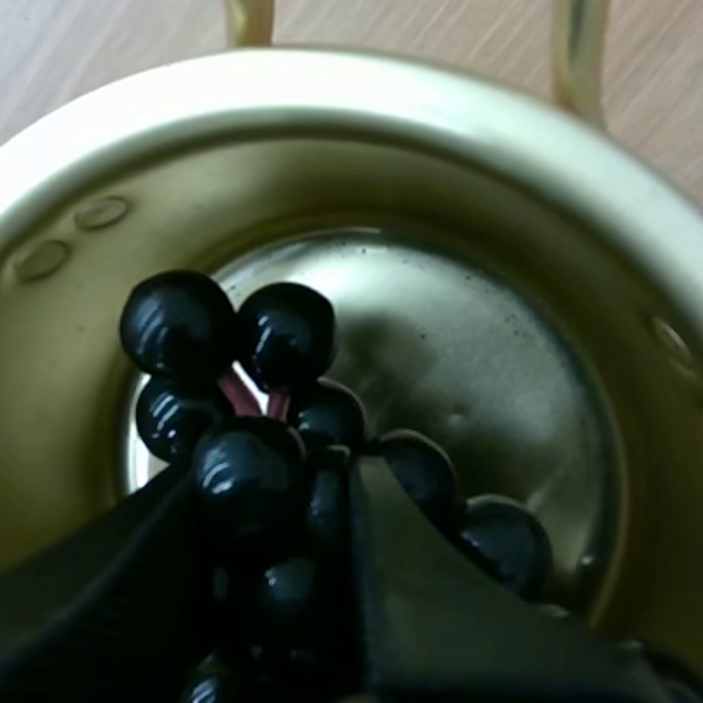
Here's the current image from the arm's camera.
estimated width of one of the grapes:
0.020 m
